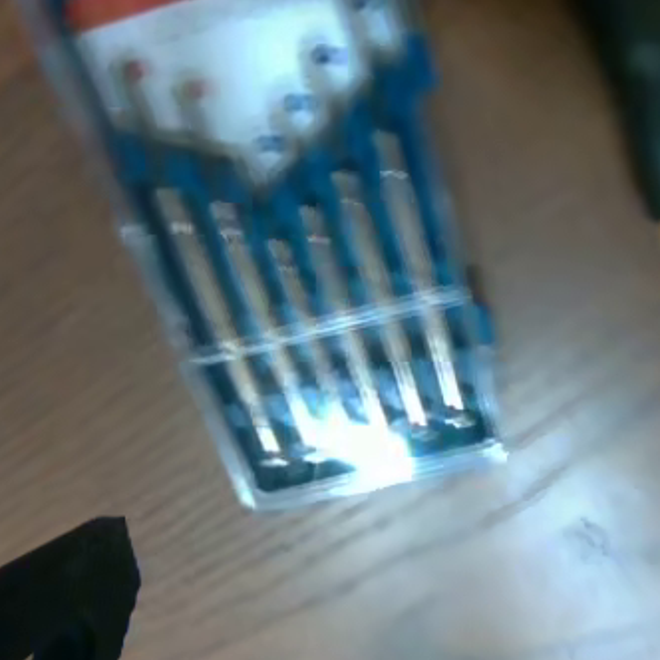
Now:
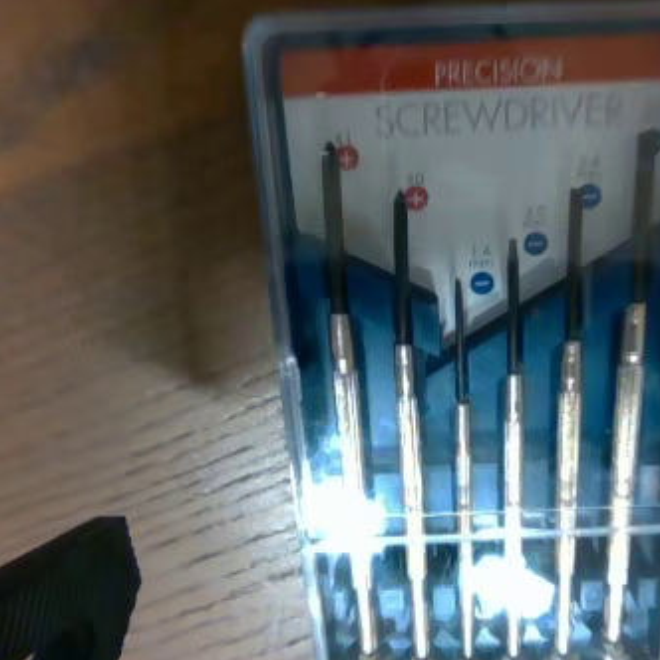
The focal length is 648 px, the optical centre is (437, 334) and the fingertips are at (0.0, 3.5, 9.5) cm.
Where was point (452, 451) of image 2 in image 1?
[280, 277]
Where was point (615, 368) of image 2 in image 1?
[382, 185]
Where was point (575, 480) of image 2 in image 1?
[382, 278]
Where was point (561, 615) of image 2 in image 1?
[408, 394]
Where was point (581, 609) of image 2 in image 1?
[423, 389]
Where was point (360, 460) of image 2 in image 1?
[217, 298]
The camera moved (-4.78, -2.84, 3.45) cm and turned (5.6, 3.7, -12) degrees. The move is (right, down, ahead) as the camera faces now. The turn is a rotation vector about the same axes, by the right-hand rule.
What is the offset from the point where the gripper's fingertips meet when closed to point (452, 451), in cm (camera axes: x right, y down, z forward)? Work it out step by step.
Same point in image 1: (280, 277)
Lens distortion: small
Without the rotation = (280, 277) rotated by (-5.6, -3.7, 12) degrees = (245, 303)
Parallax in x = 245 - 452 = -207 px
Pixels from centre = 245 - 437 = -192 px
Depth = (focal length * move right - pixels from centre * move ahead) / parallax = (648 * (-4.78) - (-192) * 3.45) / (-207) = (-3097.44 - (-662.4)) / (-207) = -2435.04 / (-207) = 11.8 cm
Right of the camera = (x - centre x) * depth / focal length = (452 - 437) * 11.8 / 648 = 0.3 cm
Down from the camera = (y - centre y) * depth / focal length = (451 - 334) * 11.8 / 648 = 2.1 cm
From the fingertips = (right, down, depth) - fingertips = (0.3, 2.1, 11.8) - (0.0, 3.5, 9.5) = (0.3, -1.4, 2.3) cm
Would the fingertips close on that exact spot? no
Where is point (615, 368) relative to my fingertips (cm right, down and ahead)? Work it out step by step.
Same point in image 1: (382, 185)
Lens distortion: small
Without the rotation = (382, 185) rotated by (-5.6, -3.7, 12) degrees = (367, 237)
Parallax in x = 367 - 615 = -248 px
Pixels from centre = 367 - 437 = -70 px
Depth = (focal length * move right - pixels from centre * move ahead) / parallax = (648 * (-4.78) - (-70) * 3.45) / (-248) = (-3097.44 - (-241.5)) / (-248) = -2855.94 / (-248) = 11.5 cm
Right of the camera = (x - centre x) * depth / focal length = (615 - 437) * 11.5 / 648 = 3.2 cm
Down from the camera = (y - centre y) * depth / focal length = (368 - 334) * 11.5 / 648 = 0.6 cm
From the fingertips = (right, down, depth) - fingertips = (3.2, 0.6, 11.5) - (0.0, 3.5, 9.5) = (3.2, -2.9, 2.0) cm
Would the fingertips close on that exact spot? no
